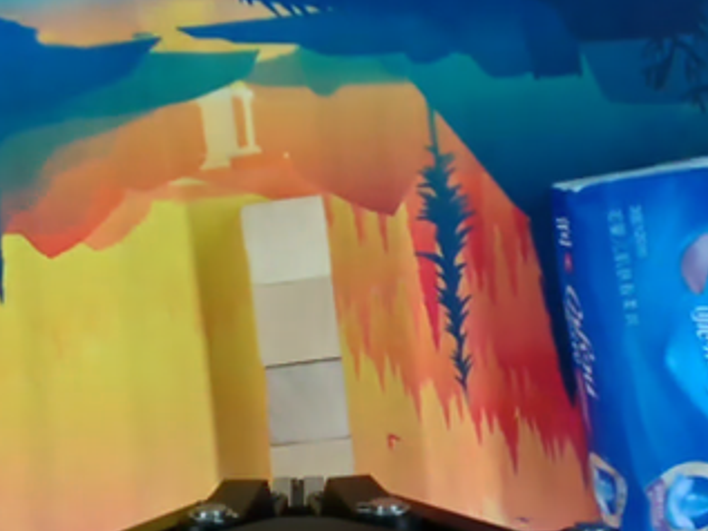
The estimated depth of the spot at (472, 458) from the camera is 0.40 meters.
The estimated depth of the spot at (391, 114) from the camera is 0.39 meters.
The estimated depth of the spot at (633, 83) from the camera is 0.39 meters.
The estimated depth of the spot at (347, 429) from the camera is 0.37 meters.
